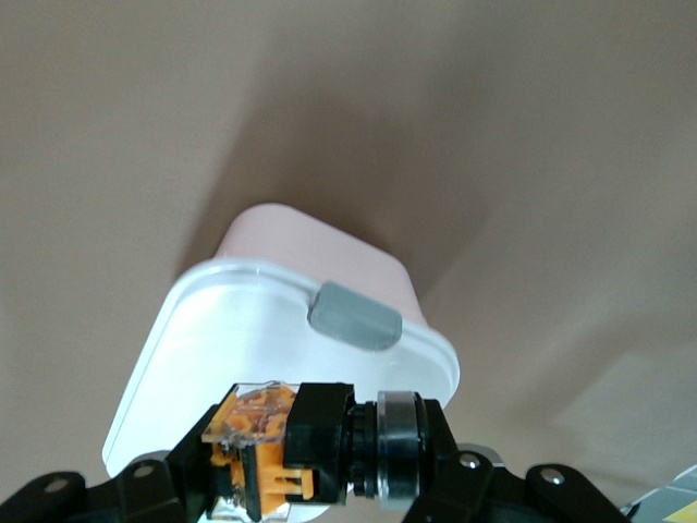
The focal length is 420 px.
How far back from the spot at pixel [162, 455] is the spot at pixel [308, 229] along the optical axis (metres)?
0.255 m
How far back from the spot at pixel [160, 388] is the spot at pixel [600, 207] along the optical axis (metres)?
0.091 m
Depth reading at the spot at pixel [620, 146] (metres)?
0.380 m
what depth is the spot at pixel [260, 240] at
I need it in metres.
0.323 m
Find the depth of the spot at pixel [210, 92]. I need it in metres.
0.346 m
